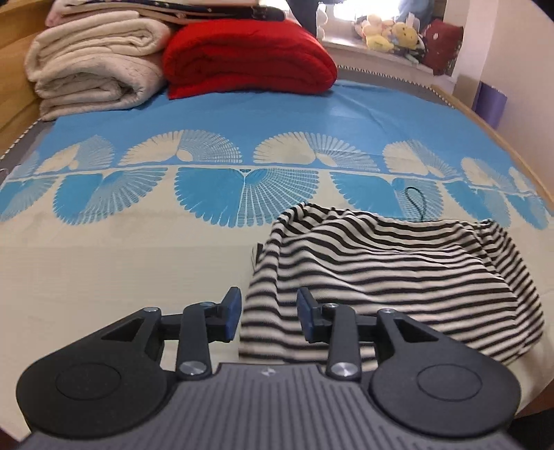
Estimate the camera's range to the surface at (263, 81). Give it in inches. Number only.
29.4

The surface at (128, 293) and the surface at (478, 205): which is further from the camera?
surface at (478, 205)

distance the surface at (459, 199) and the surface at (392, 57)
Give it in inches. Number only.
42.7

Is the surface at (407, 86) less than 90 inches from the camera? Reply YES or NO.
YES

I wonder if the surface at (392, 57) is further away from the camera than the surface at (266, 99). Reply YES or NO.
YES

